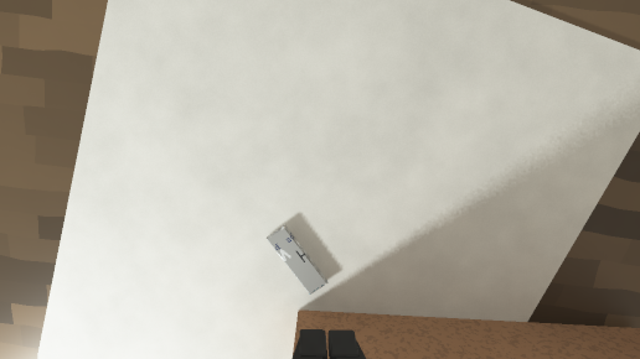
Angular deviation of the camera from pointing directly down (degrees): 8°
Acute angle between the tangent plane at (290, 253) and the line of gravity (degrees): 90°
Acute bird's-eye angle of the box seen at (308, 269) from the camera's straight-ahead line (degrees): 36°
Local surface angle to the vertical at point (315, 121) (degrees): 90°
